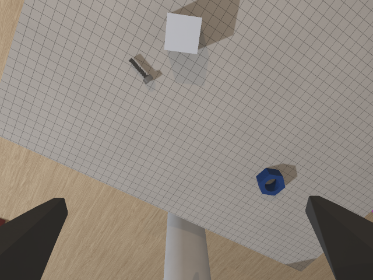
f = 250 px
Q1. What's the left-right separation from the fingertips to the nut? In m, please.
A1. 0.123 m right.

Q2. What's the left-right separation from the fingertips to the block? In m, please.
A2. 0.002 m left.

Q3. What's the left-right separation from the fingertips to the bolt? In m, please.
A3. 0.048 m left.

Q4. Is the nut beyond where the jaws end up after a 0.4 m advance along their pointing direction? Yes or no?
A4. No.

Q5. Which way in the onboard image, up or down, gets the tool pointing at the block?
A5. Up.

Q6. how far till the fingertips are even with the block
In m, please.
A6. 0.179 m.

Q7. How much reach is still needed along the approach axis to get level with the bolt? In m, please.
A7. 0.203 m.

